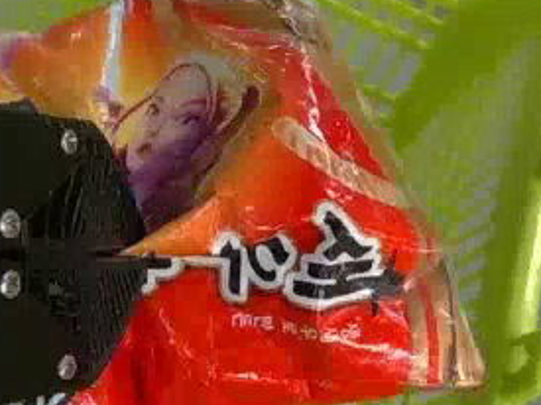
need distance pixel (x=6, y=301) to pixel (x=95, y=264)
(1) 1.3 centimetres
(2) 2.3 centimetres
(2)
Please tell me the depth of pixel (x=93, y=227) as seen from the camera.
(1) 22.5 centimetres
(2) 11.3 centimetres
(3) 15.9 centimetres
(3)
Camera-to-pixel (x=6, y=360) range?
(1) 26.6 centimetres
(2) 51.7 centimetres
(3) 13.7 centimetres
(3)
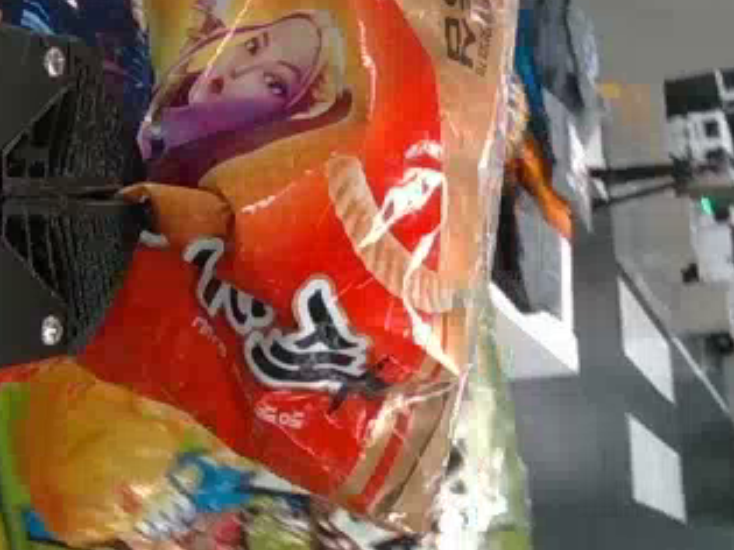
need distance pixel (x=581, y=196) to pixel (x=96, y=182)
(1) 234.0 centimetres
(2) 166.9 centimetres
(2)
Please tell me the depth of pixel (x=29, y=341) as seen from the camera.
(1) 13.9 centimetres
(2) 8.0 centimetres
(1)
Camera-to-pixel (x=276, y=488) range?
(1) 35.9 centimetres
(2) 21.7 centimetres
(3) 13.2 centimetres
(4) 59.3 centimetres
(1)
